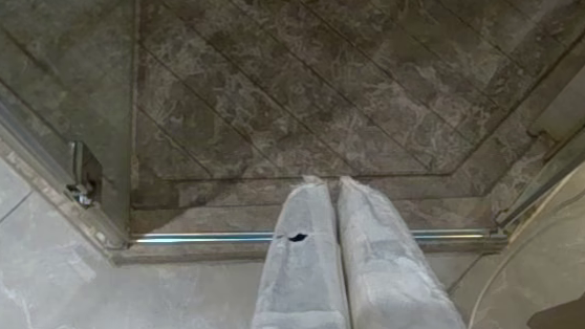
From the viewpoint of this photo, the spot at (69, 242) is 1041 millimetres away.
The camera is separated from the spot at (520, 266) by 1045 millimetres.
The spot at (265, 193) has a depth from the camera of 1055 millimetres.
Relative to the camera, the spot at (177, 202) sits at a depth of 1052 millimetres.
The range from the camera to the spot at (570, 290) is 1033 millimetres.
